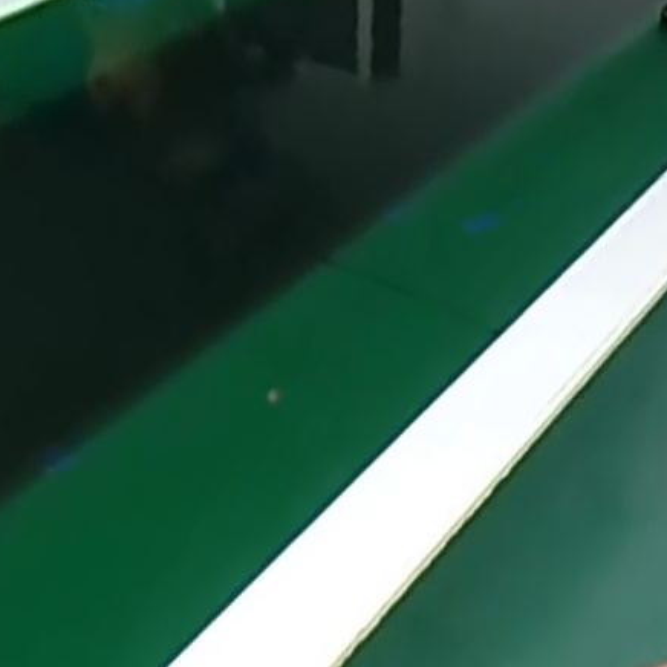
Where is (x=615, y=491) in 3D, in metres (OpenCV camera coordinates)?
(0.097, 0.055, 0.400)

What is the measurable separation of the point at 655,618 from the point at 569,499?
50mm

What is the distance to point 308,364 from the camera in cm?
47.2

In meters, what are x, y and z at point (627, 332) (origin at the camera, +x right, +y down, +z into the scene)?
(0.120, 0.000, 0.476)

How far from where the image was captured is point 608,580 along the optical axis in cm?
37.4

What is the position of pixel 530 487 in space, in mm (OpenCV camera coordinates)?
(67, 53, 401)

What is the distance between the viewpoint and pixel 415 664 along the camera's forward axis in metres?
0.35

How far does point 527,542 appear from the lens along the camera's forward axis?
1.255ft

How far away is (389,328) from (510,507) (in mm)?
114

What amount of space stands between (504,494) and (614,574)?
4.7cm

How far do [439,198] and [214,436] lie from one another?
18.7 cm

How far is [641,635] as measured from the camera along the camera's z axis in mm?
362

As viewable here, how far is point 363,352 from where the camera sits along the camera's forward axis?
0.48m

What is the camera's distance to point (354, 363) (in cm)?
47.3

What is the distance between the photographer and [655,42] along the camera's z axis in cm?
70.0

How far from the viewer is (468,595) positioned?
14.47 inches
